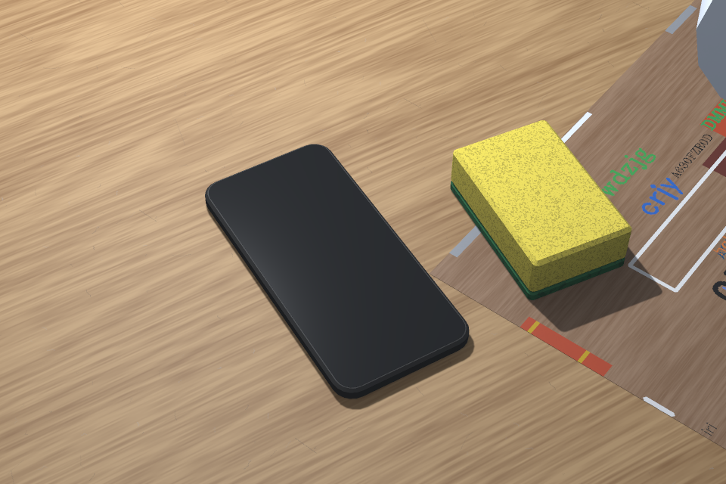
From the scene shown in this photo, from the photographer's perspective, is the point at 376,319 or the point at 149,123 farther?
the point at 149,123

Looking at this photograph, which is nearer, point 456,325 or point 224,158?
point 456,325

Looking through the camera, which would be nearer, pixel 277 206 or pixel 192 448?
pixel 192 448

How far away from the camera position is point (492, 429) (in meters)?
0.657

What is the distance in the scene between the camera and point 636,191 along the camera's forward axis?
29.82 inches

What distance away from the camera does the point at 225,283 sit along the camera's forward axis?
2.340 feet

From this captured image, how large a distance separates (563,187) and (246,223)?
0.165m

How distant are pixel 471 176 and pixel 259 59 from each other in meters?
0.171

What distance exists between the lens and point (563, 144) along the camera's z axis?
0.738 meters

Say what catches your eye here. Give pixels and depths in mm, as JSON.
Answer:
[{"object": "sponge", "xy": [539, 209], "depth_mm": 708}]

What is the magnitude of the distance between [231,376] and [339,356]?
0.174 ft

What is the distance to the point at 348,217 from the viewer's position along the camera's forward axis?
733 millimetres

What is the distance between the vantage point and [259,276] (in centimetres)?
70.8

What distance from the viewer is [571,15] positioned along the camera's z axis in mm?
853

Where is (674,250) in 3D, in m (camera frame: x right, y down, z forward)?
(0.163, 0.005, 0.730)

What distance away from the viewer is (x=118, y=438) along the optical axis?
0.652 metres

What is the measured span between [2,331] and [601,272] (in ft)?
0.995

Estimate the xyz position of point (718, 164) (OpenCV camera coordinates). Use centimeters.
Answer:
(19.6, -4.3, 77.2)
